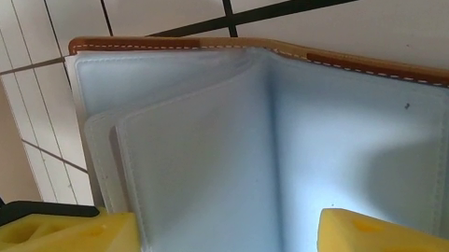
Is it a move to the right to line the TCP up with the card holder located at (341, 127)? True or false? true
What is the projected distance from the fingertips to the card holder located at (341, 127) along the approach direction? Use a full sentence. The remaining forward travel before the fingers are even with the card holder located at (341, 127) is 0.019 m.
